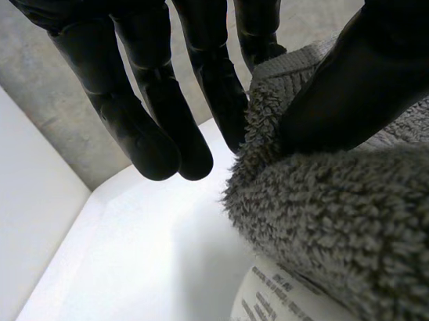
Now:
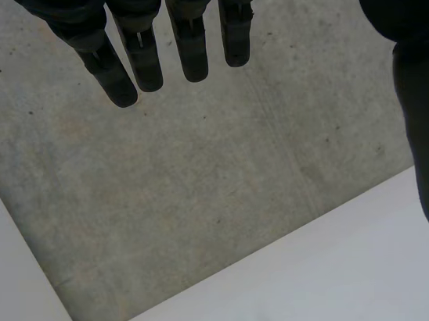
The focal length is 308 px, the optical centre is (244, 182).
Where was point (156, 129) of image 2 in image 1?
out of view
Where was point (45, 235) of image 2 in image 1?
[9, 62]
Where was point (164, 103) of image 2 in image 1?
out of view
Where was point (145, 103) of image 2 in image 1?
out of view
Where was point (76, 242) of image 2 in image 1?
[52, 72]
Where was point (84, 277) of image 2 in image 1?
[71, 116]
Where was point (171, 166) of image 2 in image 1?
out of view
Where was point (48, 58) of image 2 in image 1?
out of view
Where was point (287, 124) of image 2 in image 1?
out of view
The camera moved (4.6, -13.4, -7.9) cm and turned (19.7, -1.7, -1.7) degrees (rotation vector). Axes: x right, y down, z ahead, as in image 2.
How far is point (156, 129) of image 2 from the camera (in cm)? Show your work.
In image 1: out of view, so can't triangulate
Depth by eye ≈ 64.5 cm
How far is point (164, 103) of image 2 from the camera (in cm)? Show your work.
In image 1: out of view, so can't triangulate
Depth by eye ≈ 64.6 cm
